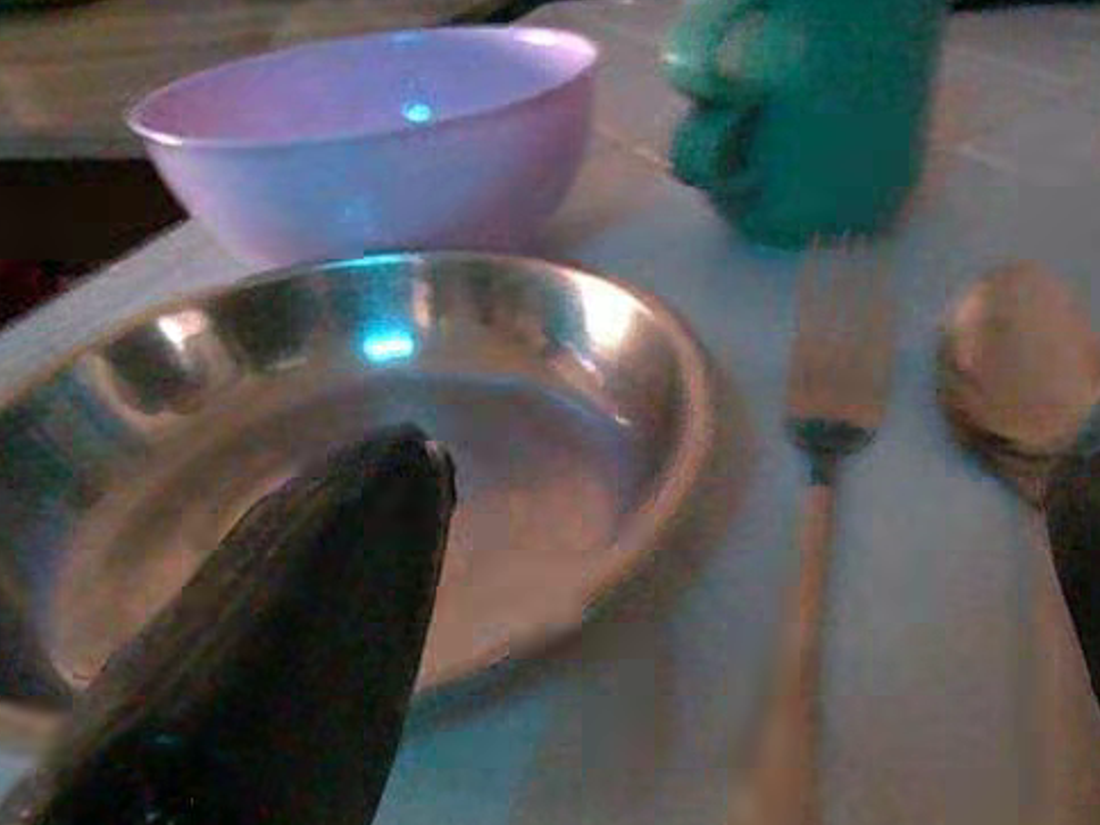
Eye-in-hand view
**how far away is the spoon located at (1026, 385) from the metal plate located at (80, 498)
I need it in cm. A rough figure will do. Number only.**
21

**Give your best guess for how wide the spoon located at (1026, 385) is. I need it in cm. A rough figure will do. Number only.**
5

